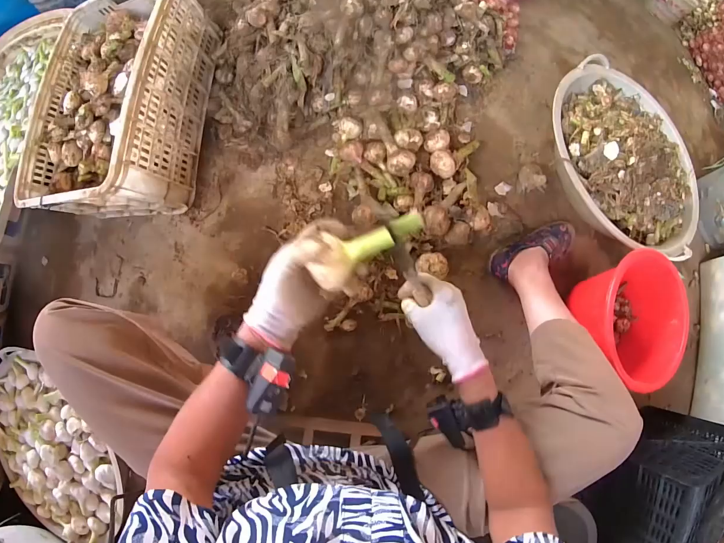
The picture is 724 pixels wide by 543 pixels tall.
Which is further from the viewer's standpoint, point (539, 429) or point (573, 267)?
point (573, 267)

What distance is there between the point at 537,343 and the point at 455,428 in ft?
0.897

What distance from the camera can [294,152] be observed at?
790 millimetres

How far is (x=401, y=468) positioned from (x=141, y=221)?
2.586 ft

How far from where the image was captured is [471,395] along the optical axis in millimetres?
390

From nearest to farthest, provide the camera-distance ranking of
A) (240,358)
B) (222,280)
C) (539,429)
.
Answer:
(240,358) < (539,429) < (222,280)

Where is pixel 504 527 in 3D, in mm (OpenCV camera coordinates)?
(176, 306, 329)

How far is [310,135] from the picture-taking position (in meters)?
0.795

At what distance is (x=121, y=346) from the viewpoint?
0.375m

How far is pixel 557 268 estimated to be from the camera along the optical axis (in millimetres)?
745

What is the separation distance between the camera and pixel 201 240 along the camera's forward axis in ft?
2.525

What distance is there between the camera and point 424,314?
0.421m

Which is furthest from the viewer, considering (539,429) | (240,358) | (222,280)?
(222,280)

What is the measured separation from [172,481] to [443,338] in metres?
0.337

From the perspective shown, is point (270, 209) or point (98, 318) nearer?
point (98, 318)

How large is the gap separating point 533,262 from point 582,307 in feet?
0.490

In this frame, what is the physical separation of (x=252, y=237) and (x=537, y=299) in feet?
1.981

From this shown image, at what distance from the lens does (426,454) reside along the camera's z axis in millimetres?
464

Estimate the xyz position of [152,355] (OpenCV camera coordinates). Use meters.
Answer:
(-0.294, 0.116, 0.434)

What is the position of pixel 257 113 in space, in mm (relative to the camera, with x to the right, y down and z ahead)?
(-232, -358, 735)

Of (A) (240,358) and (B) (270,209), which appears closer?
(A) (240,358)

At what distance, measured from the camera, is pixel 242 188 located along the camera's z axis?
78.7cm

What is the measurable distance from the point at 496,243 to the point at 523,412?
1.418ft
